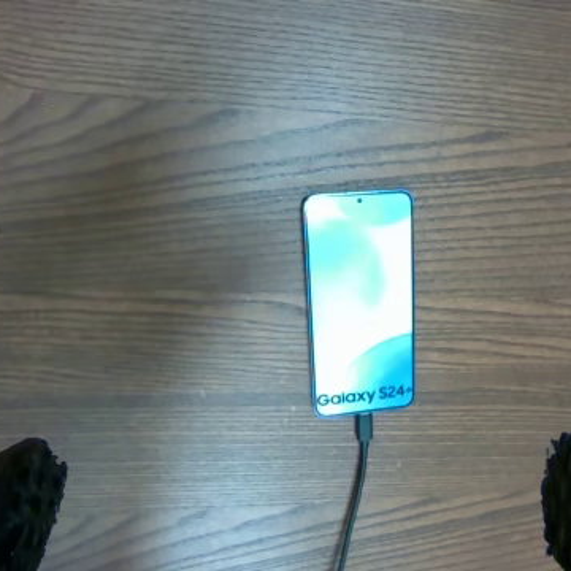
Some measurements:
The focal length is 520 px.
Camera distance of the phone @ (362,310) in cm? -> I'd say 35.8 cm.
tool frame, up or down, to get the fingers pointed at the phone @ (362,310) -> Move down.
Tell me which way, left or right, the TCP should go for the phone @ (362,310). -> It's right for the phone @ (362,310).
